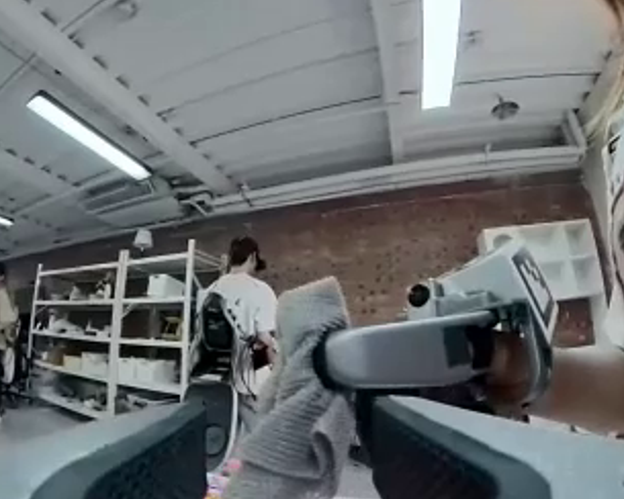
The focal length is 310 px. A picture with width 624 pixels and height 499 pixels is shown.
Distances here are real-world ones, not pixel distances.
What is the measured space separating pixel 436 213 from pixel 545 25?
6.188ft

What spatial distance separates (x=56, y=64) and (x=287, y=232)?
2.60 m

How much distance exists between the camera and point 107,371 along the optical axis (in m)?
2.85

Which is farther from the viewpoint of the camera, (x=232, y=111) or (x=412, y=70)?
(x=232, y=111)

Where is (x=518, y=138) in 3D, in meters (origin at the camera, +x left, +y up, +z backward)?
(-2.170, 1.161, -2.836)

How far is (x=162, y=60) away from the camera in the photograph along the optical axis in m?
1.89

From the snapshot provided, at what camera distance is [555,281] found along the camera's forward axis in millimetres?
2355

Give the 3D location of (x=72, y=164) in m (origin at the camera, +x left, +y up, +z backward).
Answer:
(2.788, 1.008, -2.973)

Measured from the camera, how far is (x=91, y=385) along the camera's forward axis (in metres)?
3.17

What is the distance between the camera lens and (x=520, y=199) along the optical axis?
281.0 centimetres

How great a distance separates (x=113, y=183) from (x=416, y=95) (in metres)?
3.47

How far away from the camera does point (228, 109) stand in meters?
2.48

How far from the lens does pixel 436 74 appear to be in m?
1.70

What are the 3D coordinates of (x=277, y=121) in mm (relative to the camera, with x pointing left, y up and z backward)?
(304, 1154, -2651)

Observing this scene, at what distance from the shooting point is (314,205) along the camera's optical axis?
3.40 metres

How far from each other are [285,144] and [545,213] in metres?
2.70

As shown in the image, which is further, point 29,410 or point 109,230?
point 109,230

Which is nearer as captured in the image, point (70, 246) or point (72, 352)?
point (72, 352)

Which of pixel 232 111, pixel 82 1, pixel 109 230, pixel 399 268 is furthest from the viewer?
pixel 109 230

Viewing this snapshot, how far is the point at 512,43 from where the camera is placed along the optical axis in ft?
5.84

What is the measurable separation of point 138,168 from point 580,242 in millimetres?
4093

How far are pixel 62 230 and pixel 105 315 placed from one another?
2.13m

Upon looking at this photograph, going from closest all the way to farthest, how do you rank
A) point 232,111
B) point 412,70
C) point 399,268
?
point 412,70, point 232,111, point 399,268
